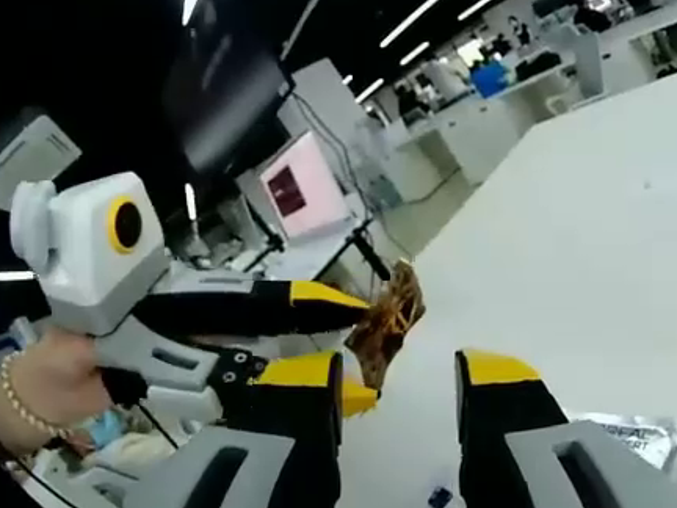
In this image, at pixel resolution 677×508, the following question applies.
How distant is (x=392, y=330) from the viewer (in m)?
0.138

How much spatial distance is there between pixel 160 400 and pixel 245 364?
4.3 centimetres

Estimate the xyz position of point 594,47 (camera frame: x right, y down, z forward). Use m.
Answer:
(1.448, -1.169, 1.210)

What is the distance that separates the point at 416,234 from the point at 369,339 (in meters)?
2.970

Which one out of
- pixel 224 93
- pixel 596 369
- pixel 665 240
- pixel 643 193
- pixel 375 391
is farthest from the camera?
pixel 224 93

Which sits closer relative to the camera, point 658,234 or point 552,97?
point 658,234

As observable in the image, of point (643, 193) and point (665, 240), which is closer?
point (665, 240)

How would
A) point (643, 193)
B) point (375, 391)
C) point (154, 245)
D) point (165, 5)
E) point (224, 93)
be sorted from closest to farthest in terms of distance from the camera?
point (375, 391)
point (154, 245)
point (643, 193)
point (224, 93)
point (165, 5)

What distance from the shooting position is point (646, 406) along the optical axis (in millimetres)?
155

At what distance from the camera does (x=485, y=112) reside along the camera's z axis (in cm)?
233.2

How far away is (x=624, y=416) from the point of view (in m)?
0.167

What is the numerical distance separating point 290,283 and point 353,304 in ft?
0.126

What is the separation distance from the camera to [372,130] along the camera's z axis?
384.4 centimetres

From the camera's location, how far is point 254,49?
0.524 meters

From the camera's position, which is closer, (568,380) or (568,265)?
(568,380)

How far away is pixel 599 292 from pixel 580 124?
0.665m

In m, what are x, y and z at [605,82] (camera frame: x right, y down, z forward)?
(1.470, -0.932, 1.220)

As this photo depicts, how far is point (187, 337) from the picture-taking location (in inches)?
6.99

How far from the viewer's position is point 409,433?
0.334 metres

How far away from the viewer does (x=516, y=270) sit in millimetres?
443

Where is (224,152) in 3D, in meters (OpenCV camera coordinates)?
(-0.302, -0.249, 0.799)

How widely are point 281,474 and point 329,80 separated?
4.797 meters

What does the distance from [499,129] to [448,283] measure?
2348 millimetres
